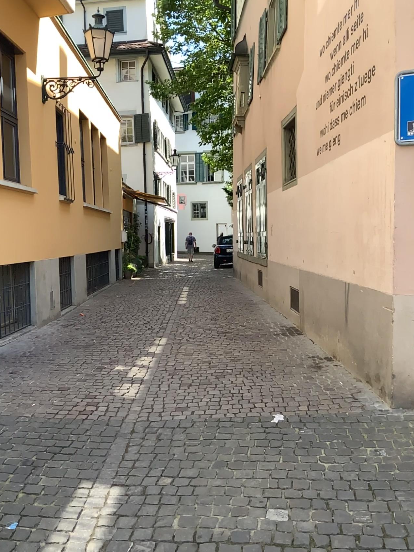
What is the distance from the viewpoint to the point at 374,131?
433cm

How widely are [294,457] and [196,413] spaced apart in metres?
1.11

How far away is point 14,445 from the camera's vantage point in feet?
12.0

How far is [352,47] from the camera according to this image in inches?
189

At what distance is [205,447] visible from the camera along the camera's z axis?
3.59m

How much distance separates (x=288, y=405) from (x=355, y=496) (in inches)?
60.2

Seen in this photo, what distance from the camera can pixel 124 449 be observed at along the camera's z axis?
3597 millimetres

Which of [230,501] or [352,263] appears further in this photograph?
[352,263]

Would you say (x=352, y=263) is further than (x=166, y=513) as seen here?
Yes

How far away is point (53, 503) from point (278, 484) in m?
1.27

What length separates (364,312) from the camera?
15.3ft

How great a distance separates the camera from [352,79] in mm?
4780

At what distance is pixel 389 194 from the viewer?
4185 millimetres

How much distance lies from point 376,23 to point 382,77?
46 centimetres

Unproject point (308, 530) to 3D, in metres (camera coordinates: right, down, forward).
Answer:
(0.50, 1.25, 2.56)

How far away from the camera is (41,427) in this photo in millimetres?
3963

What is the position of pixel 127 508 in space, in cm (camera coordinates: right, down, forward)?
(-43, 126, 285)

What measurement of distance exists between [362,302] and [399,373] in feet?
2.43

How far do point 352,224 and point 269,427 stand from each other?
6.85ft

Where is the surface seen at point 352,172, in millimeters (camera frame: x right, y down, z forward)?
(1349, -954, 4810)
